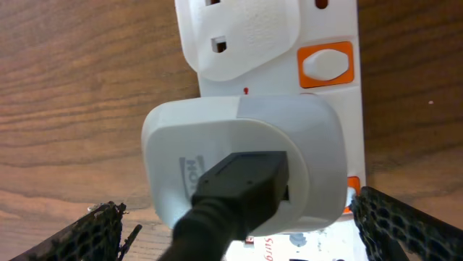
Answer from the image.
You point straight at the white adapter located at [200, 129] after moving 0.008 meters to the left and 0.042 meters up.
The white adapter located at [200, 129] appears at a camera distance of 0.070 meters.
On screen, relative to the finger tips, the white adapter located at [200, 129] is higher.
